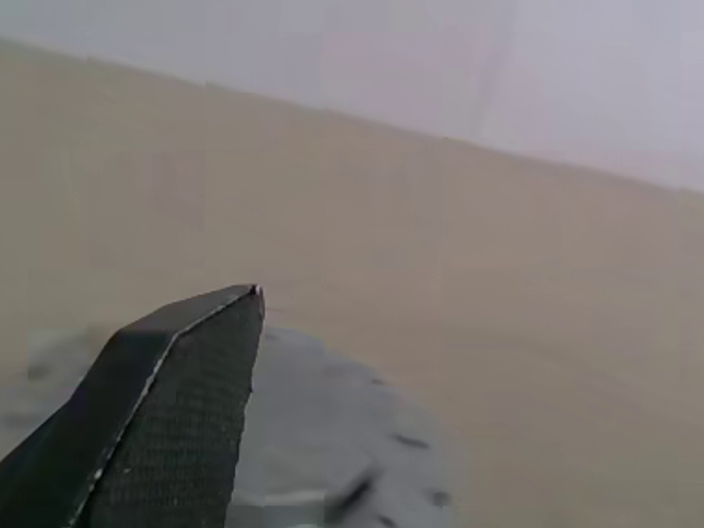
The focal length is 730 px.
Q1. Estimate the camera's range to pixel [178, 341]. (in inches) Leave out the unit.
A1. 3.1

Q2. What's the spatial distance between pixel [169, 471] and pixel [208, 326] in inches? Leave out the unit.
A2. 0.7

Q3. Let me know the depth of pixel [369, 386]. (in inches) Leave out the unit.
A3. 8.2

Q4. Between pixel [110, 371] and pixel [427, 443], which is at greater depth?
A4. pixel [427, 443]

